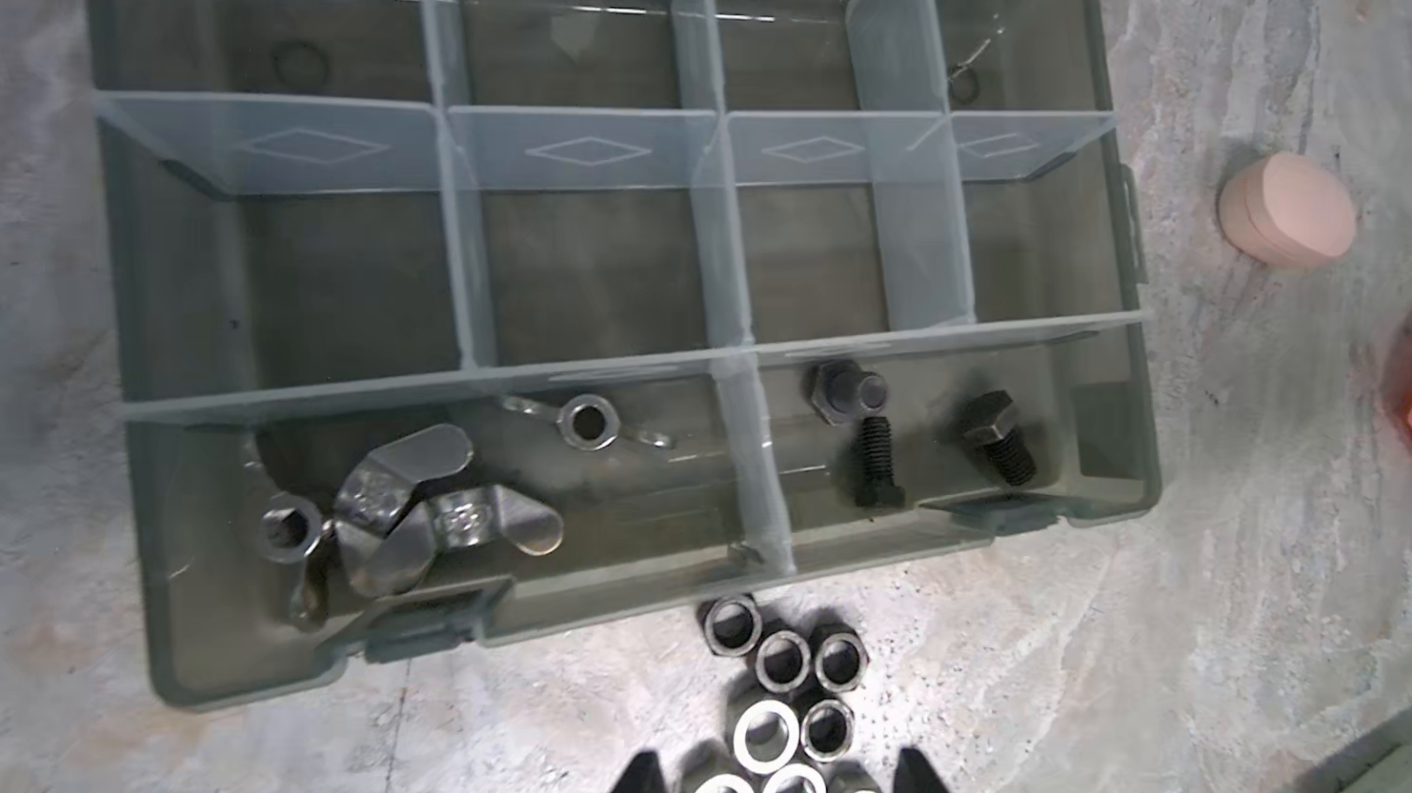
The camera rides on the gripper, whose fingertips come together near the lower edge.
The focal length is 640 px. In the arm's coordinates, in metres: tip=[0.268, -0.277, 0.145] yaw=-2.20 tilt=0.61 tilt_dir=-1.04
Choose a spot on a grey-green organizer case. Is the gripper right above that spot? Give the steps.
Grey-green organizer case: at (642, 148)
Where the gripper would land: (666, 600)
Offset right in the image ≈ -0.013 m
Offset up in the image ≈ 0.134 m
Image right, in the arm's axes = (cos(yaw), sin(yaw)) = (cos(-2.20), sin(-2.20)) = (-0.589, -0.808)
Image up, in the arm's axes = (-sin(yaw), cos(yaw)) = (0.808, -0.589)
Move = offset right × image right + offset up × image up = -0.013 × (-0.589, -0.808) + 0.134 × (0.808, -0.589) = (0.116, -0.068) m
Target = tip + move = (0.268, -0.277) + (0.116, -0.068) = (0.384, -0.345) m
Distance to move = √(0.116² + (-0.068)²) = 0.134 m
Lined up (within 0.02 m)? 0.134 ≥ 0.02, so no
